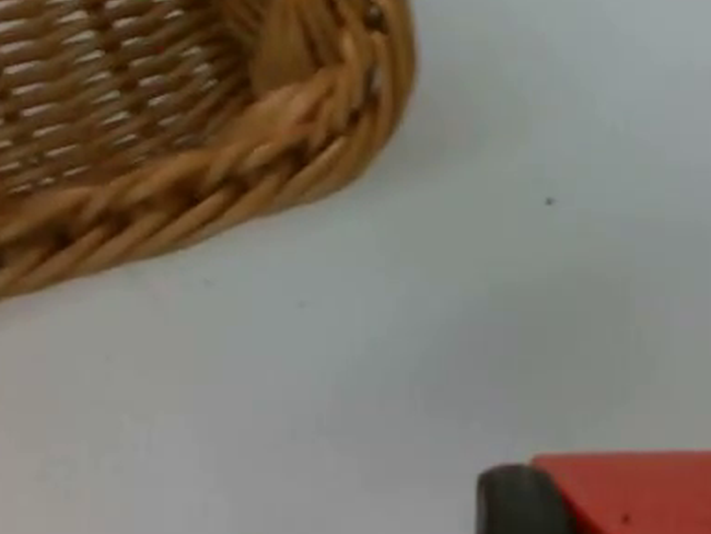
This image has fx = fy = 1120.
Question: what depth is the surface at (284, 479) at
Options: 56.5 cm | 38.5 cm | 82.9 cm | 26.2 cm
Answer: 38.5 cm

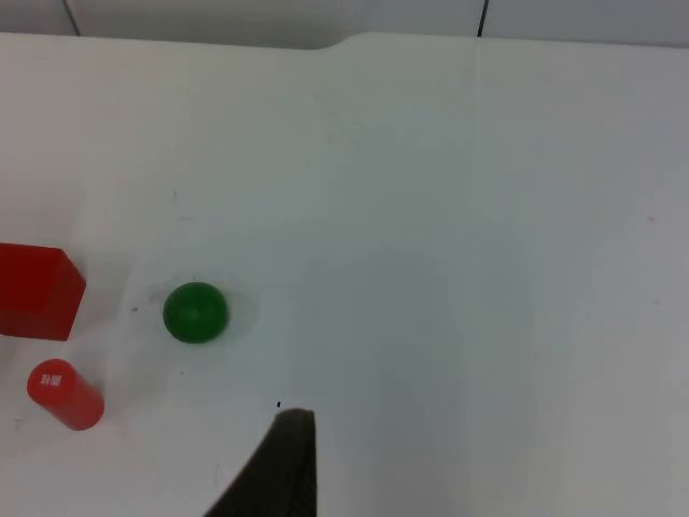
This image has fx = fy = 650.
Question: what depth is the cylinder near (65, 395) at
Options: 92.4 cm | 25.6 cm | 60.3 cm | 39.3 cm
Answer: 39.3 cm

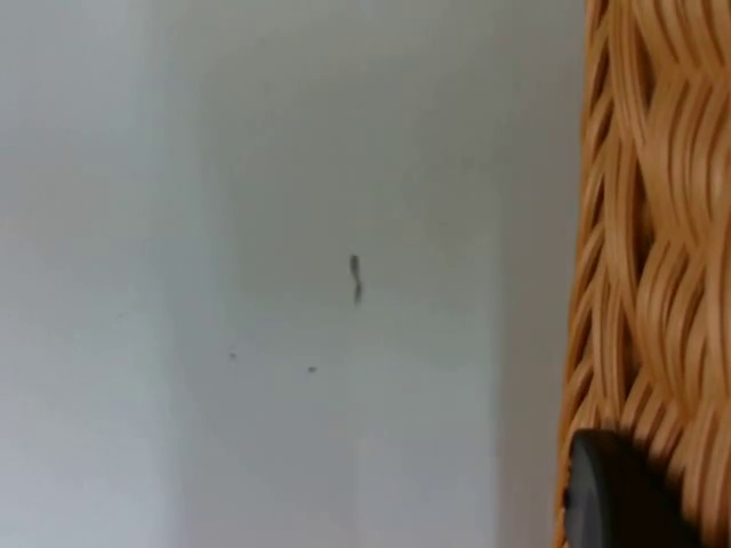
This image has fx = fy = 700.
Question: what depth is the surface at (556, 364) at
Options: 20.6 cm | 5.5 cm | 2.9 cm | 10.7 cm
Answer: 20.6 cm

